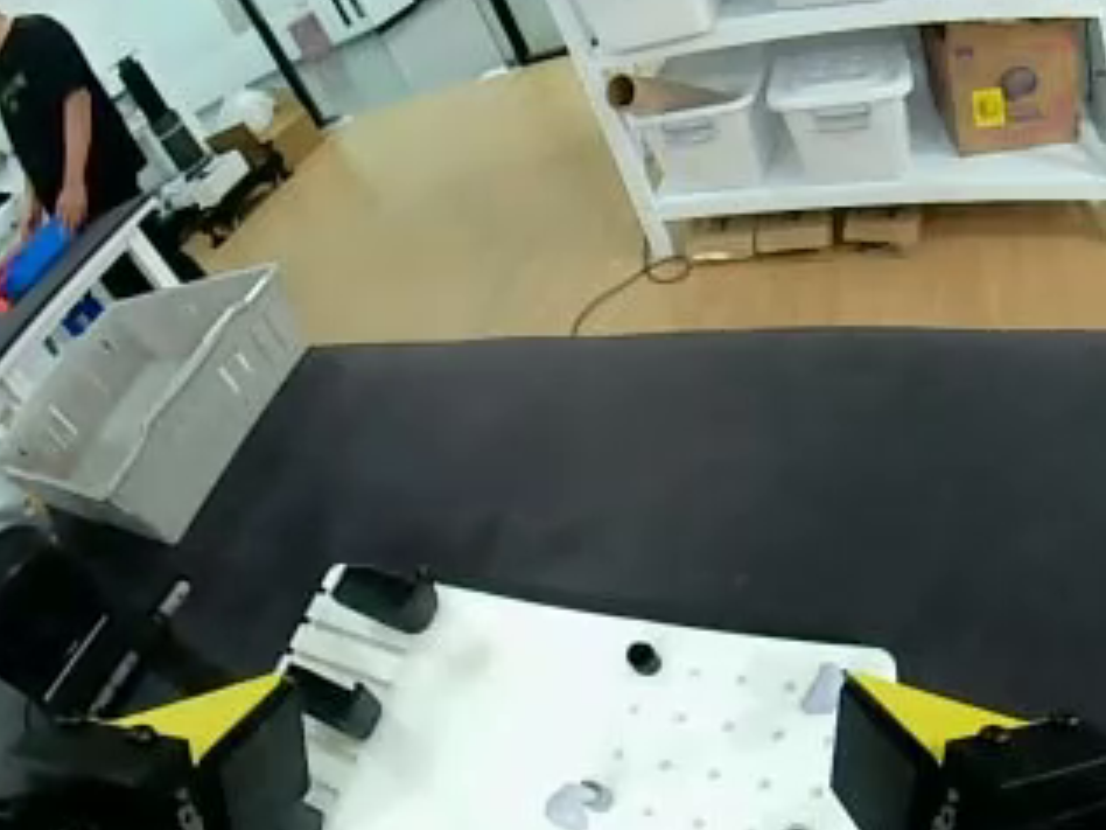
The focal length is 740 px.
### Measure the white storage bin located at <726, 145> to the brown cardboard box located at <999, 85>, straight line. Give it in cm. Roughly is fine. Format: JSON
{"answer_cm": 64}

